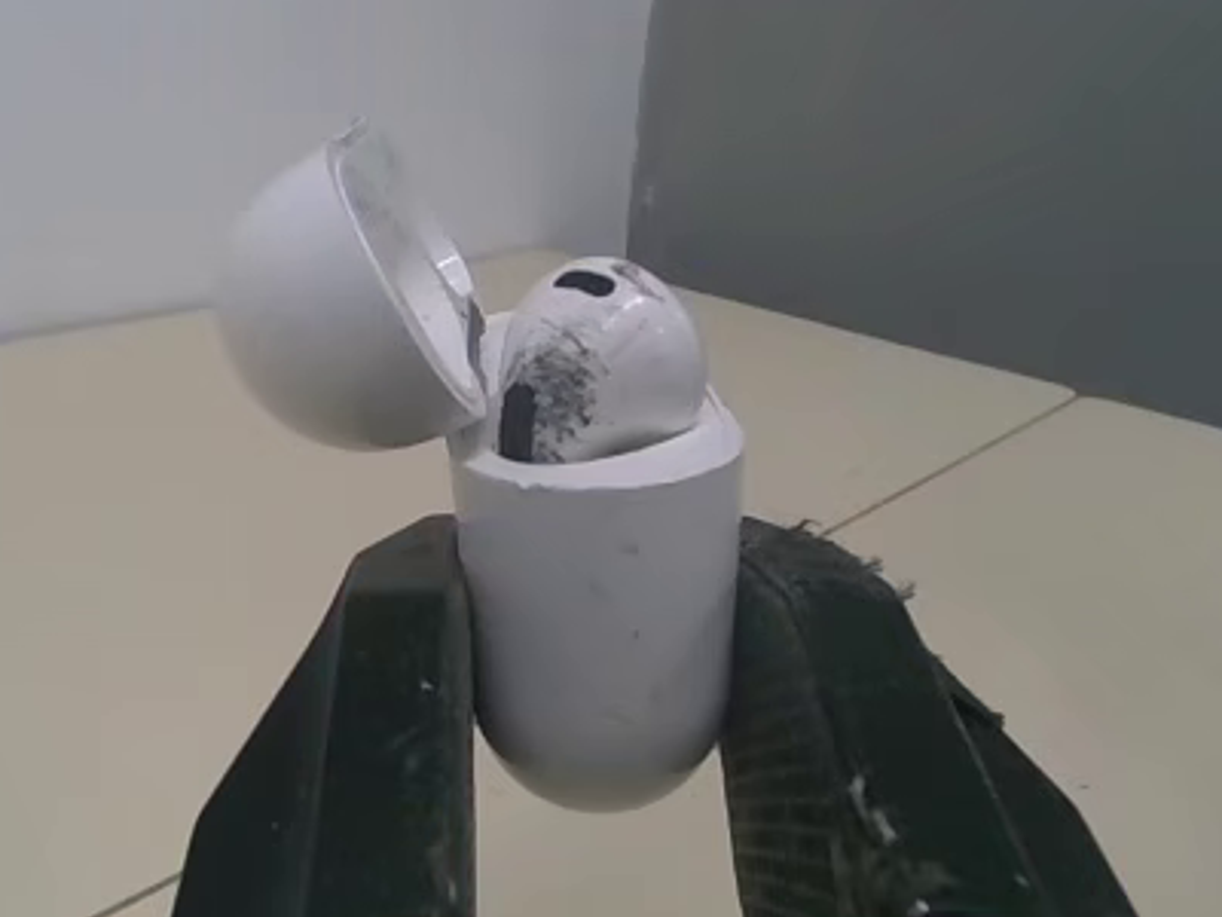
**Does nudging the lid at 352,325 on its right side, as the camera sees it, move it farther or closer, relative to the earbud at 603,377?
Options: closer | farther**
farther

**Claim one: the lid at 352,325 sits left of the earbud at 603,377. Claim two: the lid at 352,325 sits right of the earbud at 603,377. Which claim is true, the second claim or the first claim?
Options: the first claim | the second claim**
the first claim

